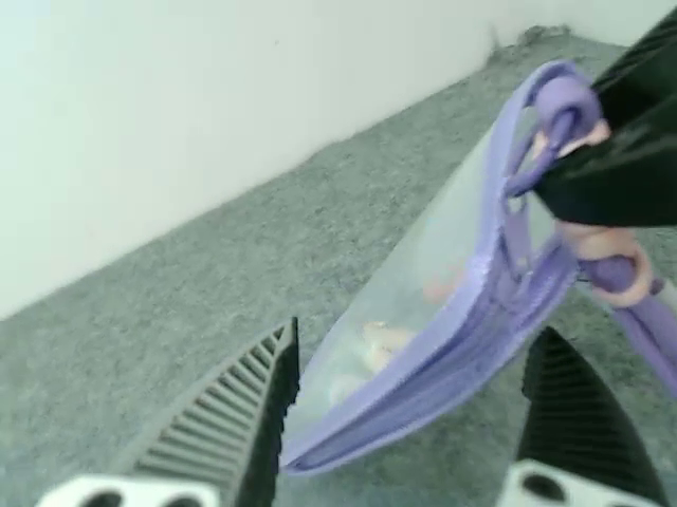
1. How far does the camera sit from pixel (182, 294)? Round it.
It's roughly 40 cm from the lens.
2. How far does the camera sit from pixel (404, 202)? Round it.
It's roughly 43 cm from the lens.
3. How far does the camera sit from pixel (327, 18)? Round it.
It's roughly 48 cm from the lens.
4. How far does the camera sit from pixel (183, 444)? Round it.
It's roughly 9 cm from the lens.
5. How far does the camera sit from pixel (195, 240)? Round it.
It's roughly 45 cm from the lens.
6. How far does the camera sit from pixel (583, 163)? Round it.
It's roughly 10 cm from the lens.
